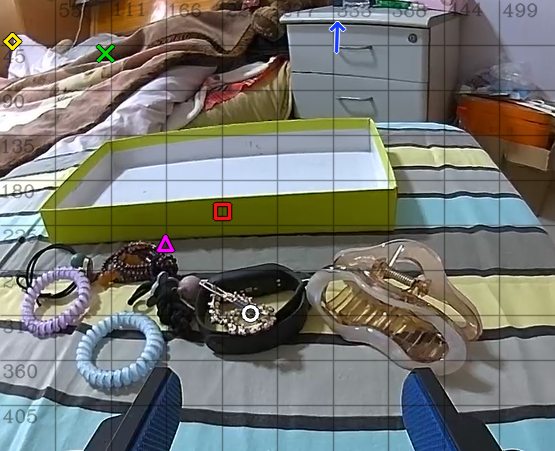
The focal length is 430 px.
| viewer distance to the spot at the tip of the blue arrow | 100.8 centimeters. |
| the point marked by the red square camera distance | 30.0 centimeters. |
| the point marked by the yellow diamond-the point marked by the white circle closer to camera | The point marked by the white circle. |
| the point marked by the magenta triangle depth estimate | 31.3 centimeters. |
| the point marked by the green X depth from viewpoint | 134.4 centimeters. |
